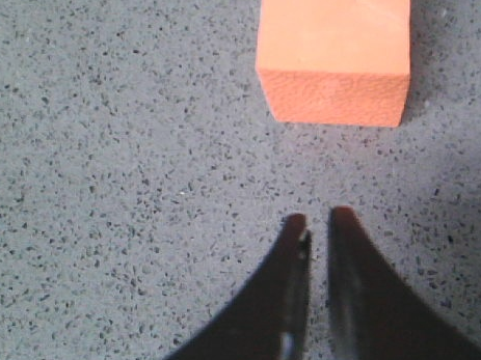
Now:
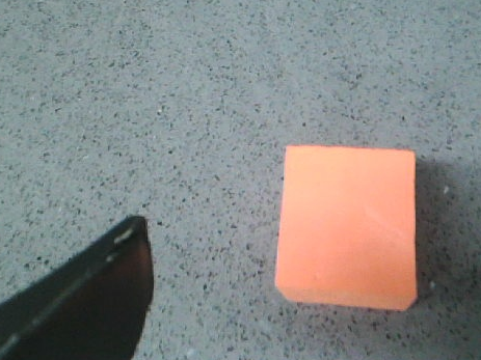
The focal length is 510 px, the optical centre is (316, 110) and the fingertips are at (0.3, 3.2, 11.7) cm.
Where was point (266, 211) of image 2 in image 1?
[250, 38]
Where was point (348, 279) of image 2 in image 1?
[335, 61]
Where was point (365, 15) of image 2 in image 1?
out of view
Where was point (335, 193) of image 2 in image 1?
out of view
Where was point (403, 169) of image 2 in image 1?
out of view
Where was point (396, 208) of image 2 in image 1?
out of view
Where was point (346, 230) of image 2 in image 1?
[334, 15]
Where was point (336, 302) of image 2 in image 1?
[324, 116]
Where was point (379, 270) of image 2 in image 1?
[370, 52]
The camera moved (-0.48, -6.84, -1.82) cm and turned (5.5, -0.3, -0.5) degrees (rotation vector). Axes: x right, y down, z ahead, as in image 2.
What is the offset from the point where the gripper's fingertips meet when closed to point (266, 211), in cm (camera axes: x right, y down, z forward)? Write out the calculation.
Match in image 1: (250, 38)
Lens distortion: small
Corrected for the turn = (250, 38) rotated by (-5.5, 0.3, 0.5) degrees = (254, 87)
Disparity in y = 87 - 211 = -124 px
Pixels from centre = 87 - 110 = -23 px
Depth = (focal length * move down - pixels from centre * move ahead) / disparity = (510 * (-6.84) - (-23) * (-1.82)) / (-124) = (-3488.4 - 41.86) / (-124) = -3530.26 / (-124) = 28.5 cm
Right of the camera = (x - centre x) * depth / focal length = (266 - 316) * 28.5 / 510 = -2.8 cm
Down from the camera = (y - centre y) * depth / focal length = (211 - 110) * 28.5 / 510 = 5.6 cm
From the fingertips = (right, down, depth) - fingertips = (-2.8, 5.6, 28.5) - (0.3, 3.2, 11.7) = (-3.1, 2.4, 16.8) cm
If I closed now, would that point be between the fingertips? no
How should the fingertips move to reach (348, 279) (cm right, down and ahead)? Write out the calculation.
Match in image 1: (335, 61)
Lens distortion: small
Corrected for the turn = (335, 61) rotated by (-5.5, 0.3, 0.5) degrees = (338, 110)
Disparity in y = 110 - 279 = -169 px
Pixels from centre = 110 - 110 = 0 px
Depth = (focal length * move down - pixels from centre * move ahead) / disparity = (510 * (-6.84) - 0 * (-1.82)) / (-169) = (-3488.4 - 0) / (-169) = -3488.4 / (-169) = 20.6 cm
Right of the camera = (x - centre x) * depth / focal length = (348 - 316) * 20.6 / 510 = 1.3 cm
Down from the camera = (y - centre y) * depth / focal length = (279 - 110) * 20.6 / 510 = 6.8 cm
From the fingertips = (right, down, depth) - fingertips = (1.3, 6.8, 20.6) - (0.3, 3.2, 11.7) = (1.0, 3.6, 8.9) cm
If I closed now, would that point be between the fingertips? no
